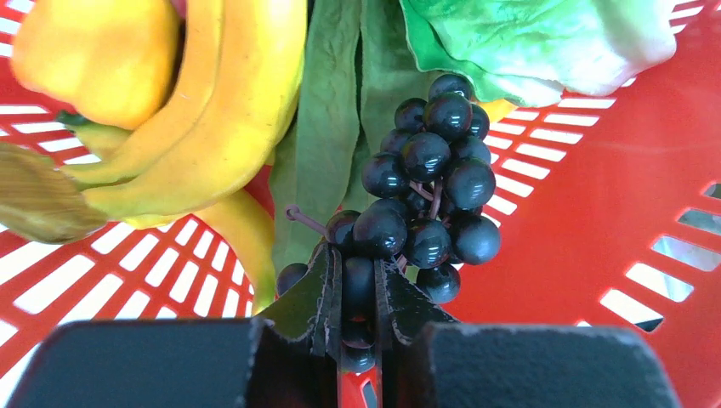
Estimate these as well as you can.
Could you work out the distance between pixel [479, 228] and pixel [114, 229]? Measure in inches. 7.2
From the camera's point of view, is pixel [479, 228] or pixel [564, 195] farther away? pixel [564, 195]
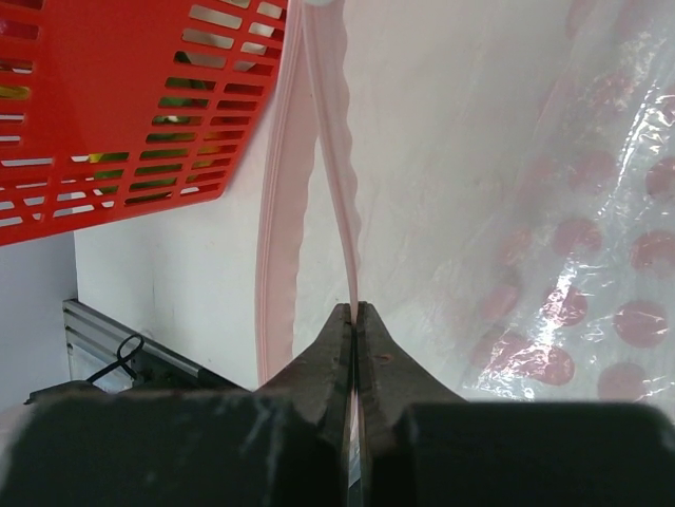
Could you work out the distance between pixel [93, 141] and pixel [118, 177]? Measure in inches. 1.7
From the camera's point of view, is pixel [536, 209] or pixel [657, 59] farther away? pixel [536, 209]
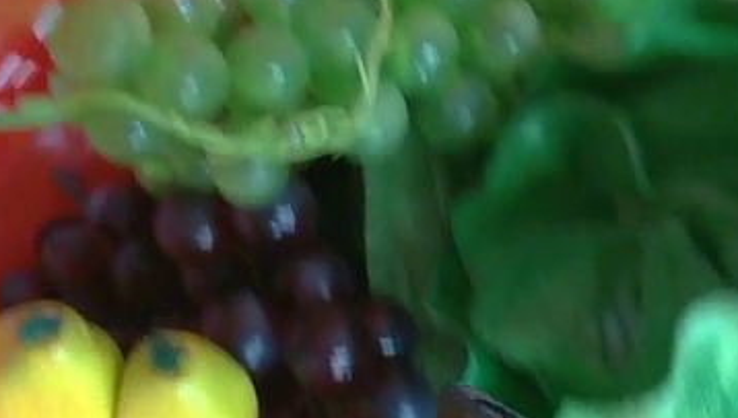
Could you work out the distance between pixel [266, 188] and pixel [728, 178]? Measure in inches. 3.5
